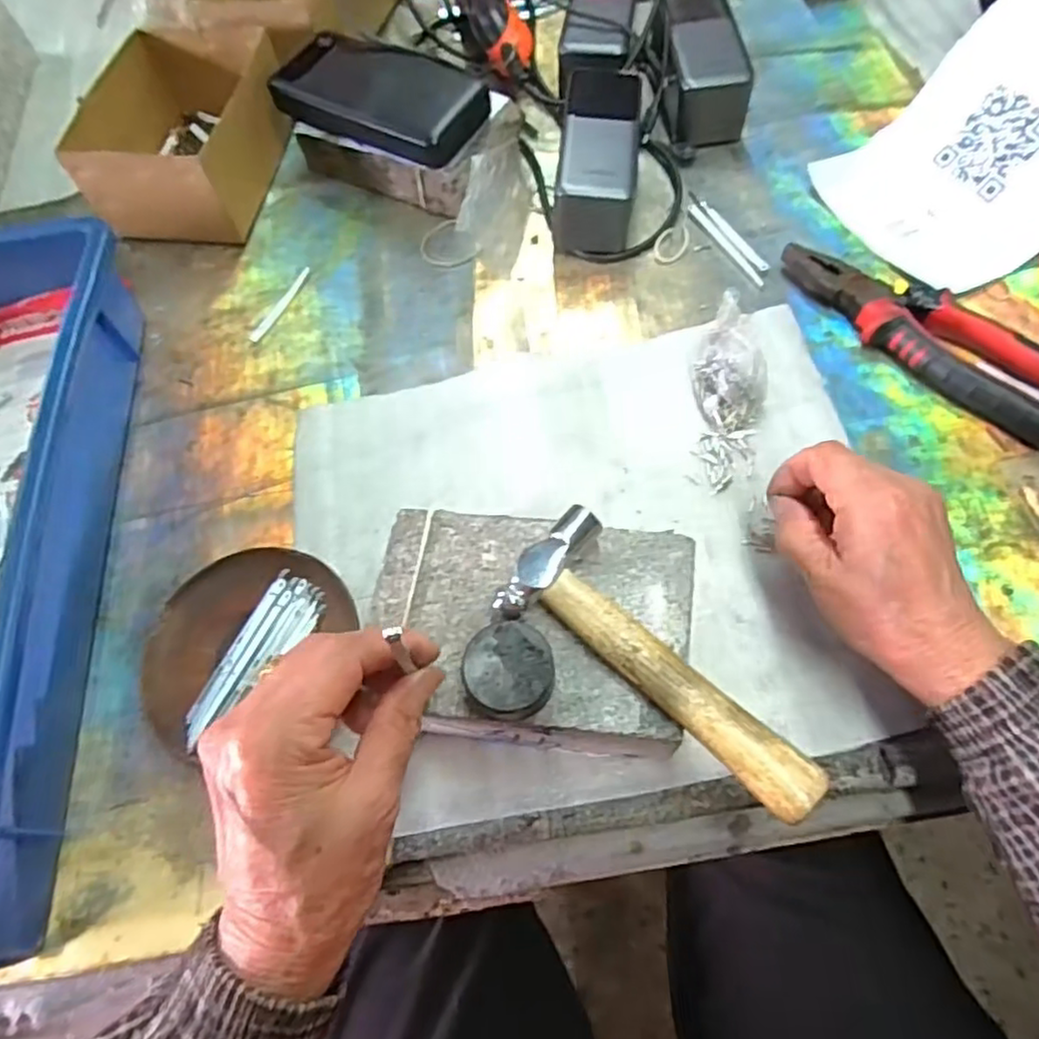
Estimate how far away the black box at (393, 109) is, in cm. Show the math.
Opposite edges: (286, 63), (479, 129)
Actual size ~ 15.0 cm
Size in pixels = sqrt((479 - 286)**2 + (129 - 63)**2) = 204 px
Focal length ~ 680 px
Depth = focal length * actual size / size in pixels = 680 * 15.0 / 204 = 50.0 cm
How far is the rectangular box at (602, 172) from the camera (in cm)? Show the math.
Opposite edges: (610, 70), (587, 253)
Actual size ~ 13.4 cm
Size in pixels = sqrt((610 - 587)**2 + (253 - 70)**2) = 184 px
Depth = focal length * actual size / size in pixels = 680 * 13.4 / 184 = 49.5 cm
